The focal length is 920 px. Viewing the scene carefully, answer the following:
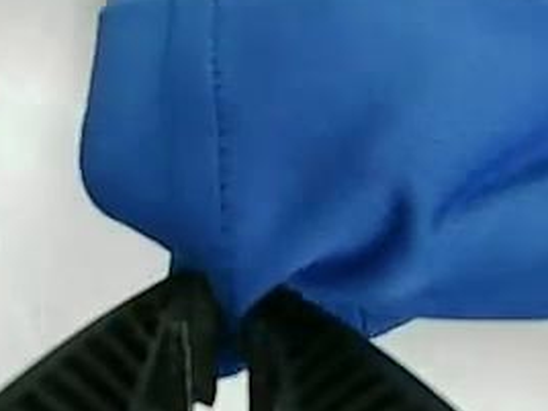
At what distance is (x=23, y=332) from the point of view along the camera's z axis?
9.84 inches

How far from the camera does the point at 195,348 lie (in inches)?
4.81

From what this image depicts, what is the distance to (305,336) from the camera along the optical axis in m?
0.119

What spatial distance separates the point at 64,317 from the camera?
0.248 m

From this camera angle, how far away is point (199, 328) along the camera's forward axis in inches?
4.84

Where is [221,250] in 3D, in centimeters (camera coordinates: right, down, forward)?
(-0.8, 0.7, 13.6)

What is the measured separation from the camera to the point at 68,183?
234mm

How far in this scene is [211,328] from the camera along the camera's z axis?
0.128 metres

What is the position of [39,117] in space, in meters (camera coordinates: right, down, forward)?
(-0.058, -0.022, 0.228)

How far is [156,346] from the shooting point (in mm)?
113

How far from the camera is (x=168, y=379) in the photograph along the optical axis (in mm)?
117

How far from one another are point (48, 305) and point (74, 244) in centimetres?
2.0

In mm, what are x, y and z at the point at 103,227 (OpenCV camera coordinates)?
(-44, 6, 237)
